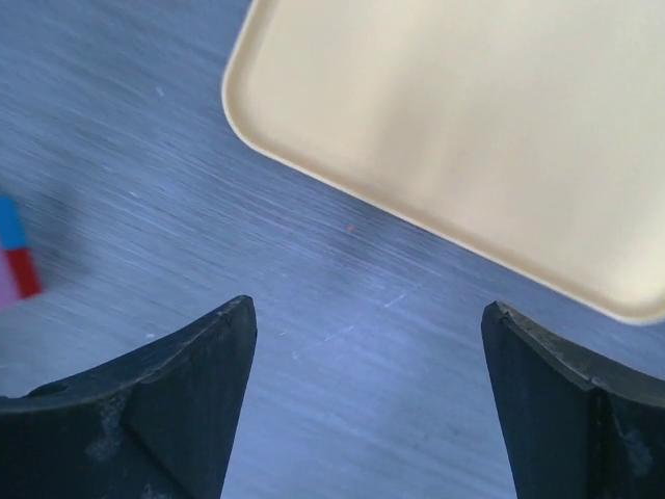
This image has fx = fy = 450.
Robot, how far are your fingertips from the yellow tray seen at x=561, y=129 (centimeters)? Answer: Approximately 19.1 centimeters.
